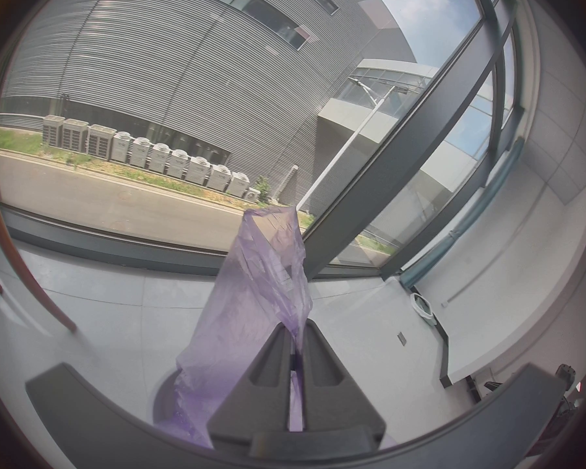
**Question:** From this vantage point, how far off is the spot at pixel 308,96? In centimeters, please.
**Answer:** 38.2

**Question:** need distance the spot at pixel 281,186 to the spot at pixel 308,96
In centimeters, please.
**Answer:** 29.5

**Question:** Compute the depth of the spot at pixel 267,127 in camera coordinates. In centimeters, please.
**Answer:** 41.2

